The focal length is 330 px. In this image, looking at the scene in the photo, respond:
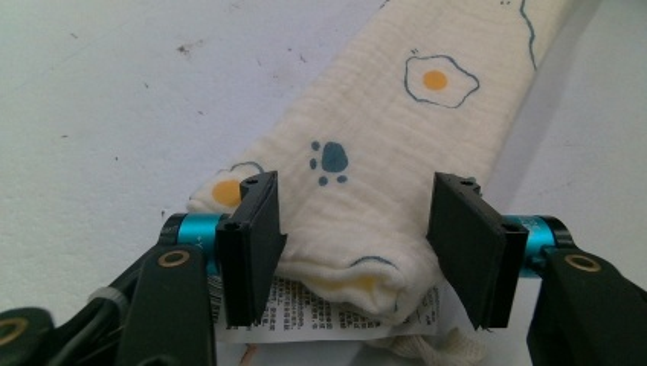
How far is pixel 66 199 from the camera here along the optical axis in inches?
4.78

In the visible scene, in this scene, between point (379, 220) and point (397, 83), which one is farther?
point (397, 83)

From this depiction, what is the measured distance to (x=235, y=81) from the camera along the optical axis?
152mm

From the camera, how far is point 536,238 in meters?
0.071

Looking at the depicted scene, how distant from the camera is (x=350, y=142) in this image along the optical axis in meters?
0.115

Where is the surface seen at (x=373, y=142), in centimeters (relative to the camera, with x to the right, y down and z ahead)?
(1.7, -1.4, 11.6)

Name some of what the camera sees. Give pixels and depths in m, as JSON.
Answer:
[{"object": "white label", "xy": [305, 313], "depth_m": 0.085}, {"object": "cloth", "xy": [382, 170], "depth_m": 0.107}]

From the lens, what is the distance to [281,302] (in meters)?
0.086

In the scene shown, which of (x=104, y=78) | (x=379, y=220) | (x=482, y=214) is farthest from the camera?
(x=104, y=78)

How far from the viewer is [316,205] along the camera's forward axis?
99mm

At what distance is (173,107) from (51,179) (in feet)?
0.174

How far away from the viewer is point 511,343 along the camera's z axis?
101mm

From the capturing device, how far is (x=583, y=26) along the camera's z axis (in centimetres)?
17.9

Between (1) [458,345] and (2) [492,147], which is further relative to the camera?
(2) [492,147]

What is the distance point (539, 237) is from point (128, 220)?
0.125 meters

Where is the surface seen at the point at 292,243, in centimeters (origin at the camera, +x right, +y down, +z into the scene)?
(-0.9, 1.6, 9.1)

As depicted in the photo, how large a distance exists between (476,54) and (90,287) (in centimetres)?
18.3

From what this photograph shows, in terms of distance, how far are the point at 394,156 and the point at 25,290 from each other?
127 millimetres
